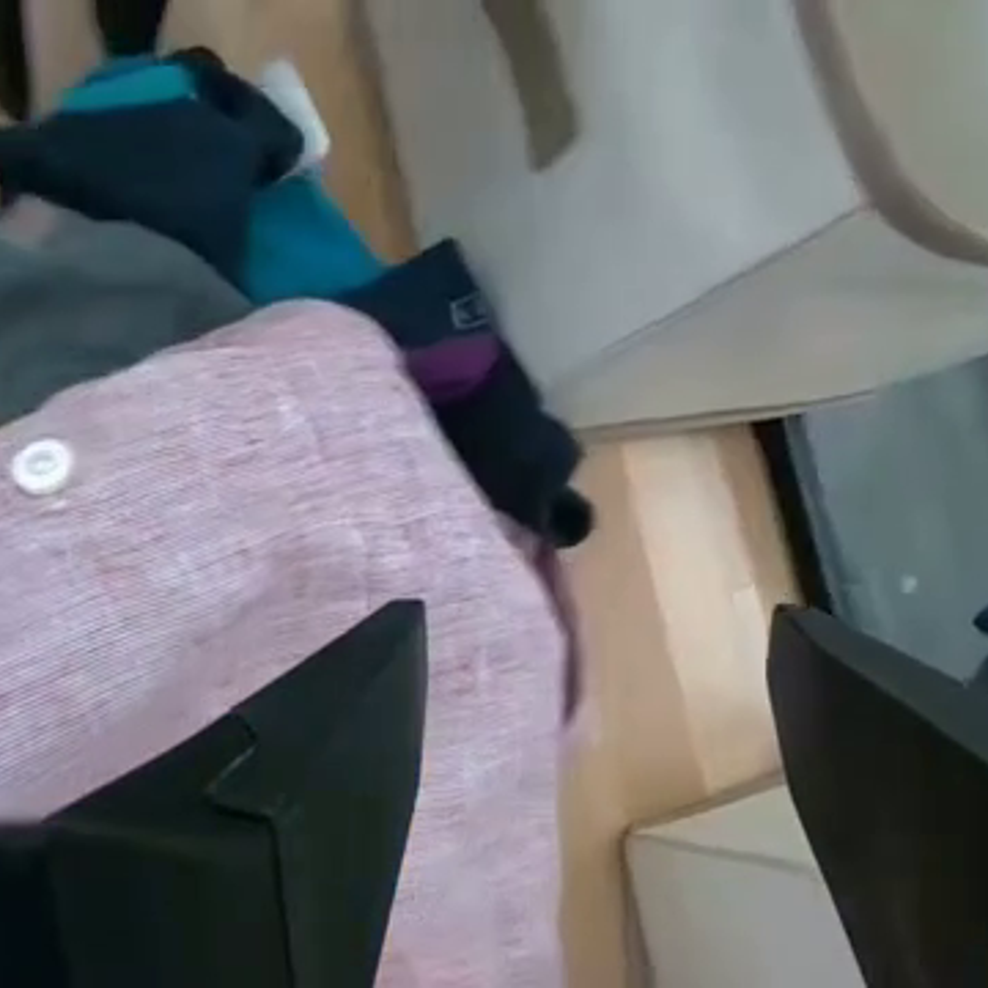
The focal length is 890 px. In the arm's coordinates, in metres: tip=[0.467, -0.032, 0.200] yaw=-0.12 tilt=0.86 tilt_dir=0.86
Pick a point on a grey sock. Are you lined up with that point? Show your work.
Grey sock: pixel (34, 297)
Where the gripper would land, going straight down: (197, 729)
Gap right in the image ≈ -0.065 m
Gap up in the image ≈ 0.117 m
Image right, in the arm's axes = (cos(yaw), sin(yaw)) = (cos(-0.12), sin(-0.12)) = (0.993, -0.120)
Image up, in the arm's axes = (-sin(yaw), cos(yaw)) = (0.120, 0.993)
Move = gap right × image right + gap up × image up = -0.065 × (0.993, -0.120) + 0.117 × (0.120, 0.993) = (-0.051, 0.124) m
Target = tip + move = (0.467, -0.032) + (-0.051, 0.124) = (0.416, 0.092) m
Length of the move = √((-0.051)² + 0.124²) = 0.134 m
Lined up (within 0.02 m)? 0.134 ≥ 0.02, so no
